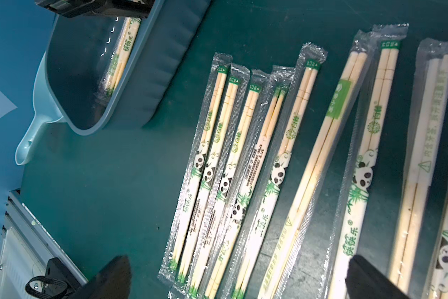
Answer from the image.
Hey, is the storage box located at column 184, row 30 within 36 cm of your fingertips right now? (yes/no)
yes
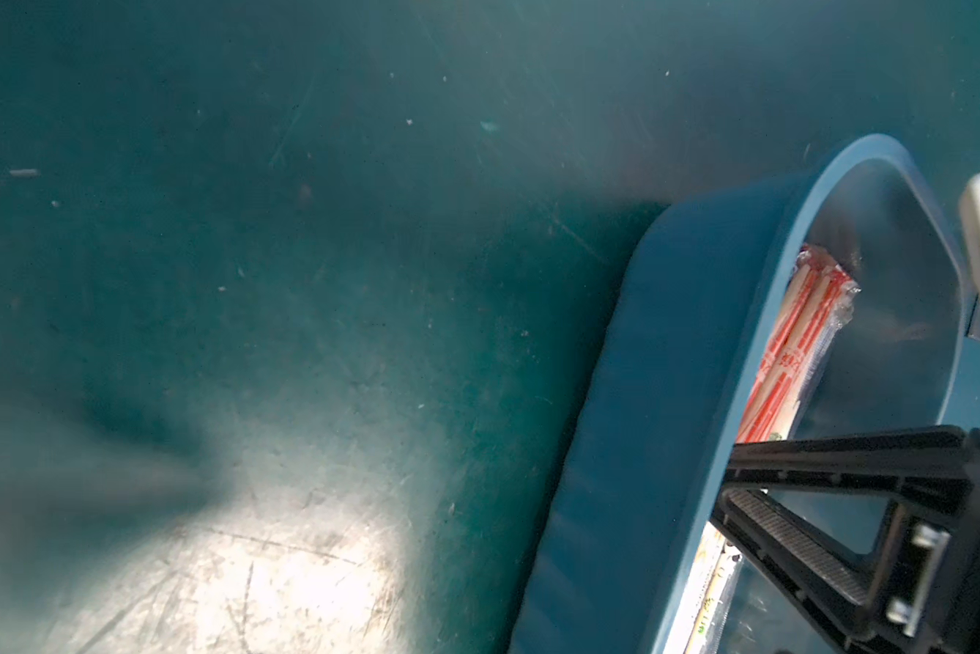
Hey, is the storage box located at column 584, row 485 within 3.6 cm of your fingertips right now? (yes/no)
no
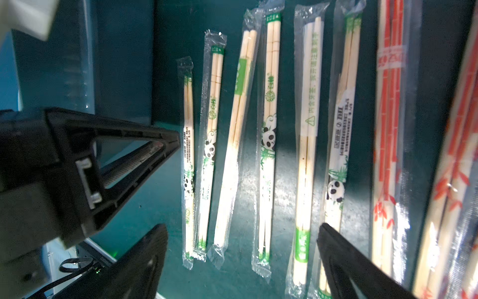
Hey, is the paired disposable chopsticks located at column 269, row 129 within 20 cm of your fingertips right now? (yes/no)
yes
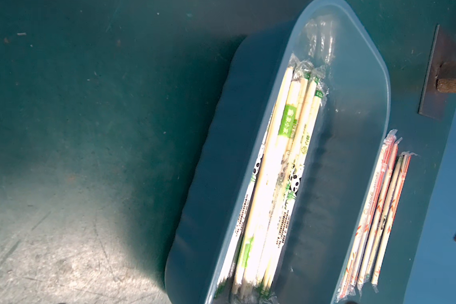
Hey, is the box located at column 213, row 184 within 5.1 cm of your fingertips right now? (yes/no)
no
